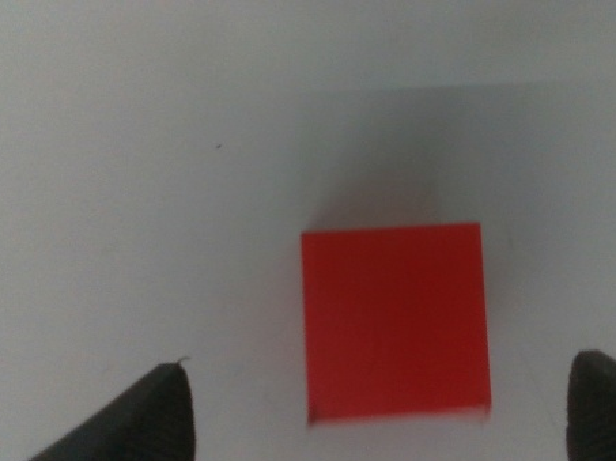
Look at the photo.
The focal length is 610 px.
**Question:** Hey, is the hand aimed at the red cube located at (395, 278) to within about 0.02 meters?
**Answer:** Yes.

**Question:** If the end effector travels 0.03 meters straight along where it's pointed, does it stop short of the red cube located at (395, 278)?
**Answer:** Yes.

